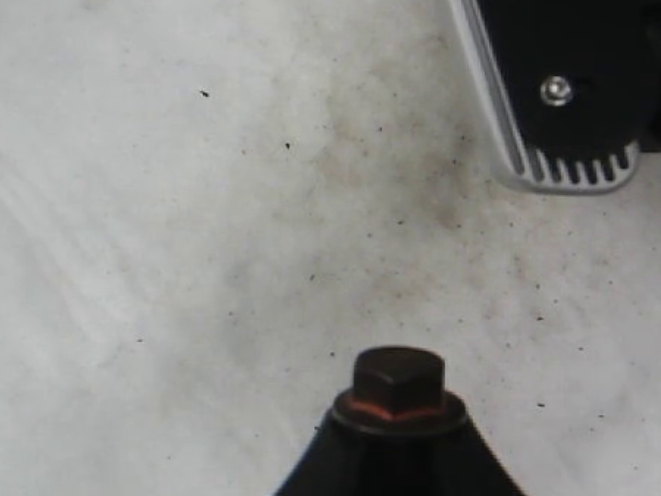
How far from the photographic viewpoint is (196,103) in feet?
0.84

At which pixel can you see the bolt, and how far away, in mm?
[400,382], 102 mm

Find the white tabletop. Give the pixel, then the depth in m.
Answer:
(134, 228), 0.250 m

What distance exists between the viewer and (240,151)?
254mm

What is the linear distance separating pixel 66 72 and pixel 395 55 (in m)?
0.11

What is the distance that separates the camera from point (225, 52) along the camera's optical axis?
25.9cm

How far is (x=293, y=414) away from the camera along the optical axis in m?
0.24

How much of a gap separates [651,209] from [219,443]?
168 mm

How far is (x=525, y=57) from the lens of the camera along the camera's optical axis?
11.8 centimetres

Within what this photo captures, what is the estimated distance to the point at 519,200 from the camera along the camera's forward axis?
25.1 cm

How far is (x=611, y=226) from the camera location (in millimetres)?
249

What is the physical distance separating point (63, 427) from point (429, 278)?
128 millimetres

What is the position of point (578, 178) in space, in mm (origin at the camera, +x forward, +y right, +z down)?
(122, 42, -12)

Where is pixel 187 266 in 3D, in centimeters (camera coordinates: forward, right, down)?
(24.8, -4.8, 0.6)

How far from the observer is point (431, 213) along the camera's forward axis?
25.0cm

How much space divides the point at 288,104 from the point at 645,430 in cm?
16.5
